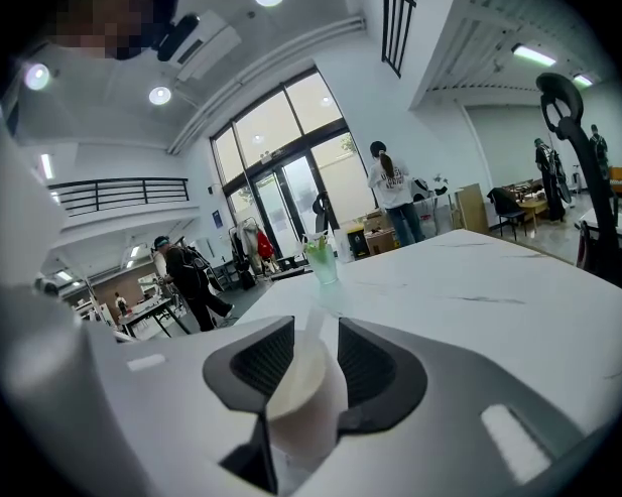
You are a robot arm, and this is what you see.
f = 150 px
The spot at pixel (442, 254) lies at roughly 31.1 centimeters from the camera.
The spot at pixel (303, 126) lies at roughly 277.4 centimeters from the camera.
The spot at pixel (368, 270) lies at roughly 40.0 centimeters from the camera.
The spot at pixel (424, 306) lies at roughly 19.9 centimeters from the camera.
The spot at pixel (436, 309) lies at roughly 18.1 centimeters from the camera.
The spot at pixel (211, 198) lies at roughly 366.1 centimeters from the camera.
